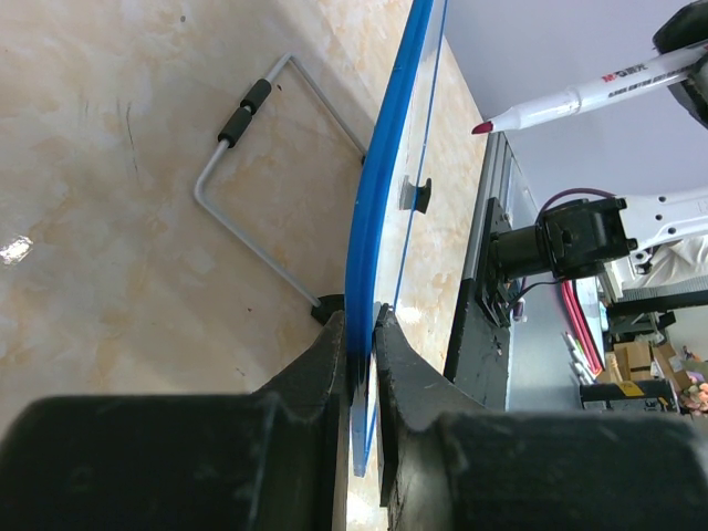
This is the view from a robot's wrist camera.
Q: I want the one farther from the camera, the marbled counter at x=100, y=199 or point x=295, y=309.
A: Point x=295, y=309
Q: how much farther is point x=229, y=157 compared to point x=129, y=75
In inches, please.
A: Around 1.6 inches
Q: What distance is point x=520, y=118 from the camera at? In inches, please.
A: Around 5.6 inches
Q: Distance of point x=637, y=53 from the lens? In inches, please.
A: Around 24.5 inches
Q: What's the camera's distance to point x=347, y=77? In inches, please.
A: Around 14.5 inches
Q: Estimate how far from the lens point x=420, y=254 is. In inches, please.
A: Around 16.3 inches
Q: How far is point x=520, y=118 from the marbled counter at x=100, y=199? In inches, please.
A: Around 6.6 inches
